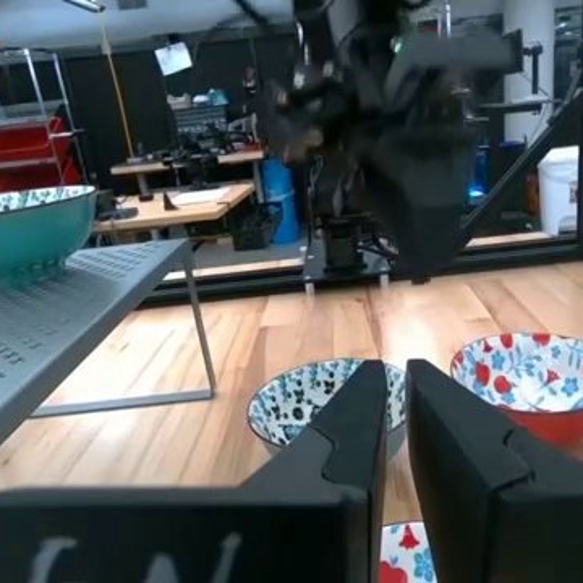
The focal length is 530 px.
[request] Which side of the photo is the red-flowered mini bowl at (546, 378) not on, right or left?
[reply] left
[request] Which side edge, right or left, would the teal bowl at (7, 235) leave the frame through if it took the shortest horizontal path out?
[reply] left
